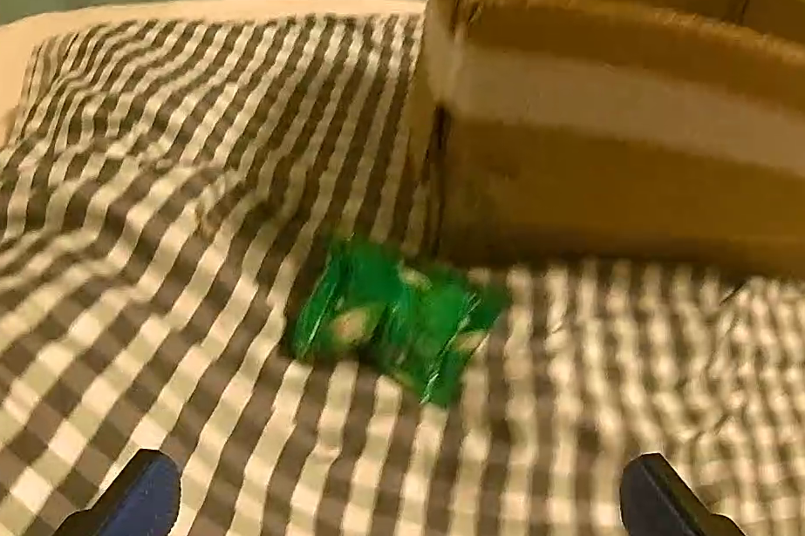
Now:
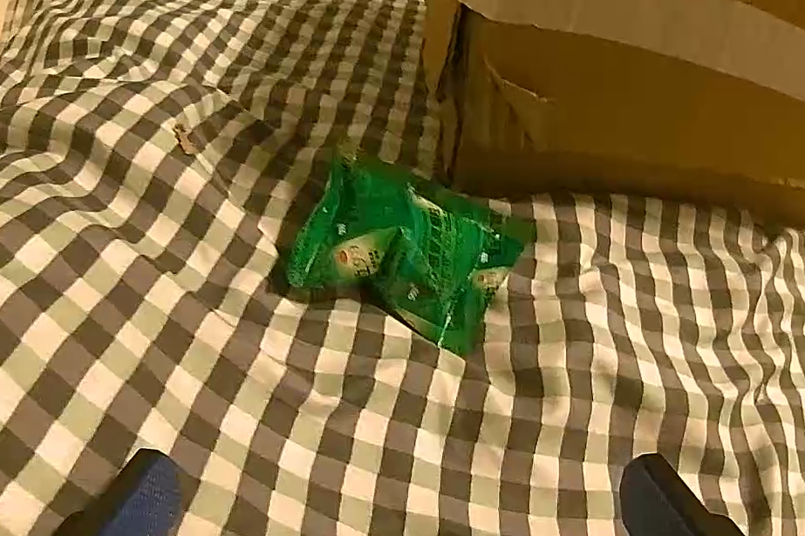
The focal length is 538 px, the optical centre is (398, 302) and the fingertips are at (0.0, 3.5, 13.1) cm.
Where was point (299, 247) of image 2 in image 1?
[303, 319]
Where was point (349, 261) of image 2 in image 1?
[346, 332]
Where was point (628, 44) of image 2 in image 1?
[587, 129]
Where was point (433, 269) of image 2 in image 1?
[418, 336]
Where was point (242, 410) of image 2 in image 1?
[261, 459]
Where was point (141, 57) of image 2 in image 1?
[157, 134]
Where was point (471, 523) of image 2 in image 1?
out of view
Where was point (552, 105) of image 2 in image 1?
[521, 186]
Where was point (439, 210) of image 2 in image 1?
[424, 283]
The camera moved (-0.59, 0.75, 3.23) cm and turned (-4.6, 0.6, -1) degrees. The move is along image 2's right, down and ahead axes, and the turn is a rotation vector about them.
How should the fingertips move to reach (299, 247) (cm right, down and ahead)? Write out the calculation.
In image 1: (303, 319)
Lens distortion: small
Without the rotation = (303, 319) rotated by (4.6, -0.6, 1) degrees = (297, 274)
Disparity in y = 274 - 247 = 27 px
Pixels from centre = 274 - 302 = -28 px
Depth = (focal length * move down - pixels from centre * move ahead) / disparity = (538 * 0.75 - (-28) * 3.23) / 27 = (403.5 - (-90.44)) / 27 = 493.94 / 27 = 18.3 cm
Right of the camera = (x - centre x) * depth / focal length = (299 - 398) * 18.3 / 538 = -3.4 cm
Down from the camera = (y - centre y) * depth / focal length = (247 - 302) * 18.3 / 538 = -1.9 cm
Offset = (right, down, depth) - fingertips = (-3.4, -1.9, 18.3) - (0.0, 3.5, 13.1) = (-3.4, -5.4, 5.2) cm
If I closed now, would that point be between the fingertips? no
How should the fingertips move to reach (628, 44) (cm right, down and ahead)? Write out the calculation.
In image 1: (587, 129)
Lens distortion: too large to triangulate
Depth: about 15.9 cm
Right of the camera: about 8.0 cm
Down from the camera: about -9.0 cm
Offset = (right, down, depth) - fingertips = (8.0, -9.0, 15.9) - (0.0, 3.5, 13.1) = (8.0, -12.5, 2.8) cm
If I closed now, would that point be between the fingertips? no
